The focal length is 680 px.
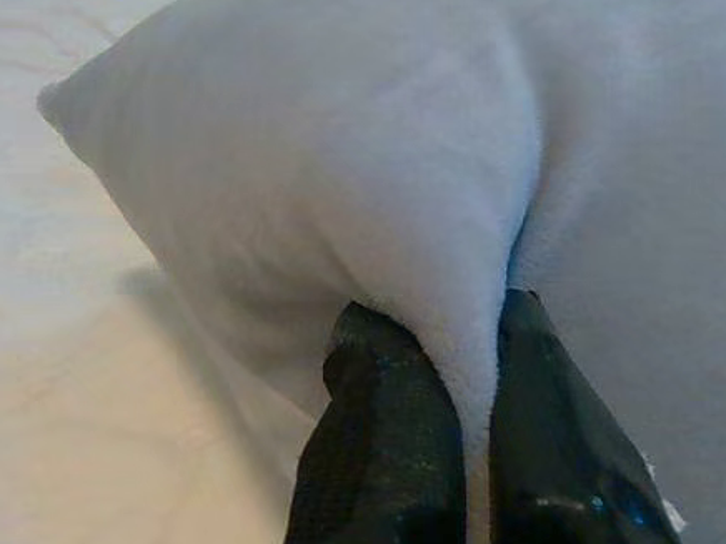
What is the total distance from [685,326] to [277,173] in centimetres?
6.6

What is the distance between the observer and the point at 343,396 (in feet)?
0.23

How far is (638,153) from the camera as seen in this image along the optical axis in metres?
0.11

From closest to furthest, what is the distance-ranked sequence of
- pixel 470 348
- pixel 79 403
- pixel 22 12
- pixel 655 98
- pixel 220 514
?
pixel 470 348 < pixel 655 98 < pixel 220 514 < pixel 79 403 < pixel 22 12

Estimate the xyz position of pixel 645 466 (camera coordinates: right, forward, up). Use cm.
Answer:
(2.8, 6.7, -1.9)

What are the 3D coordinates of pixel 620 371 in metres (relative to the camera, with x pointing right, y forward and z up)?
(0.035, 0.092, -0.014)

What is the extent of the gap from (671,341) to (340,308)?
1.86 inches

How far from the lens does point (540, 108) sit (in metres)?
0.11

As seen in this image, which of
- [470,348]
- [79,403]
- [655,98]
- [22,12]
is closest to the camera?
[470,348]

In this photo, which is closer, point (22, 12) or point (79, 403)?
point (79, 403)

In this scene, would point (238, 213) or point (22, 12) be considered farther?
point (22, 12)

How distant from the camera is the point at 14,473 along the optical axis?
0.32 metres

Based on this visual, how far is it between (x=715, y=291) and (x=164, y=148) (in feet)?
0.44

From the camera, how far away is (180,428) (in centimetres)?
32.0

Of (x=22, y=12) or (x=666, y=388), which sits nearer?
(x=666, y=388)

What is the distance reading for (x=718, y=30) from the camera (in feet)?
0.41

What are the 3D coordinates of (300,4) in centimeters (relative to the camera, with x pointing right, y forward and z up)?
(-1.4, 15.6, 6.1)

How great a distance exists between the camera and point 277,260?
115mm

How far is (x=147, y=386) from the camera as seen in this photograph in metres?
0.34

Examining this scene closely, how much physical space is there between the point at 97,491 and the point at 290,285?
0.763ft

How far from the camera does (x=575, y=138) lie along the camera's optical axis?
10.7cm

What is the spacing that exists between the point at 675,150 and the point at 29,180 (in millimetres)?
494

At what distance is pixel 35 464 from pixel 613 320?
0.30 meters
